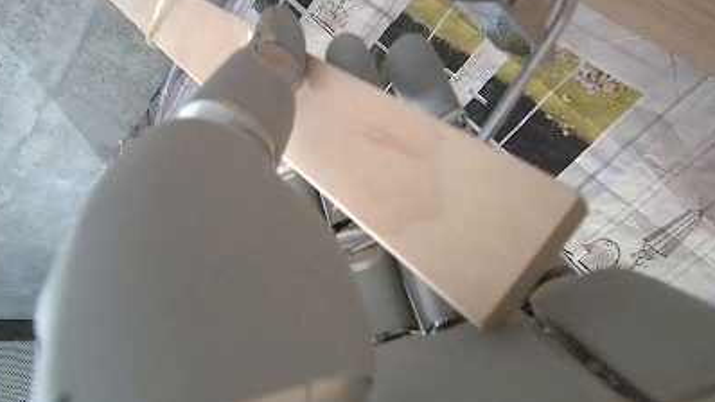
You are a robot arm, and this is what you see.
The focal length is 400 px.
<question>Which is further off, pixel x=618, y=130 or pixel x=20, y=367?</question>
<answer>Pixel x=20, y=367 is more distant.</answer>
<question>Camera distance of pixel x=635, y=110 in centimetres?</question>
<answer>Close to 47.4 cm.</answer>
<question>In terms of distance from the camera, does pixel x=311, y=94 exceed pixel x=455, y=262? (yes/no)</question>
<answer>yes</answer>
